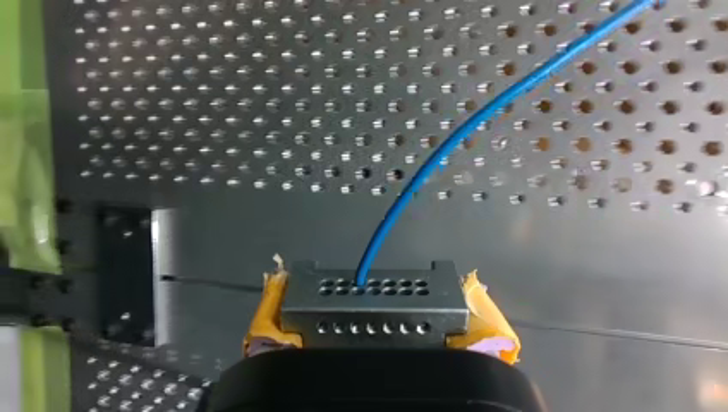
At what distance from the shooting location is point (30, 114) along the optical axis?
384mm

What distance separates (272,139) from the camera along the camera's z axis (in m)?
0.328

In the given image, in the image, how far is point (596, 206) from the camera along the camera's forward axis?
0.274 m

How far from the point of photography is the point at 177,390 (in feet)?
1.209

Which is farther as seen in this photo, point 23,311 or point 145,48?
point 23,311

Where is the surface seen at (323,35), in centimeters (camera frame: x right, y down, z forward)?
(-2.6, -11.1, 31.1)

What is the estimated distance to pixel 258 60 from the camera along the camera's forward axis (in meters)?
0.325

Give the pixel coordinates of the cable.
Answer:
(481, 115)

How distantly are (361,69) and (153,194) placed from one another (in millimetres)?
169

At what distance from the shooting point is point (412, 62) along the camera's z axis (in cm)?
29.7

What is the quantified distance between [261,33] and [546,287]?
0.228 metres

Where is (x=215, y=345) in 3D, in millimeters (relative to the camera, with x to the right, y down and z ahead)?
(-103, 86, 356)

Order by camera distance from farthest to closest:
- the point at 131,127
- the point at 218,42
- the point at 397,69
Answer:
the point at 131,127, the point at 218,42, the point at 397,69

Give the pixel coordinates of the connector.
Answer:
(375, 316)

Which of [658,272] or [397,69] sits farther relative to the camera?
[397,69]

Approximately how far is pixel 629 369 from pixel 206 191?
0.902ft

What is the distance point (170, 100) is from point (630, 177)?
28.5cm

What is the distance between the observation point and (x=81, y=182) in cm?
37.6

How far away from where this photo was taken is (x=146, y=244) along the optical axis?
358 millimetres
